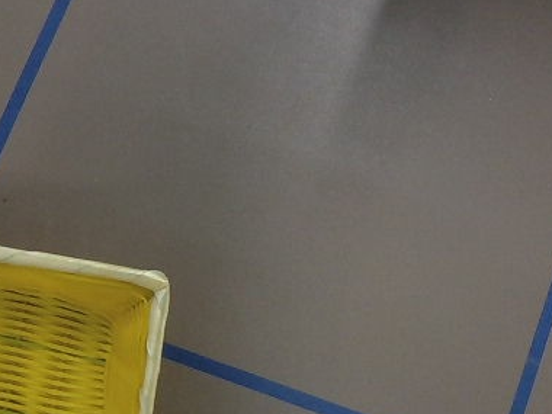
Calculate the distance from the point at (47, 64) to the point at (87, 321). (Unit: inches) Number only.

7.2

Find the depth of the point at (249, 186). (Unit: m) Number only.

0.474

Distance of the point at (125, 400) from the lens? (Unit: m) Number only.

0.401

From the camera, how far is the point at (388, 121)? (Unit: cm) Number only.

48.5

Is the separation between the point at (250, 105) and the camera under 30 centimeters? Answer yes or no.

no

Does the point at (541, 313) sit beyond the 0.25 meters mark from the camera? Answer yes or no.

yes

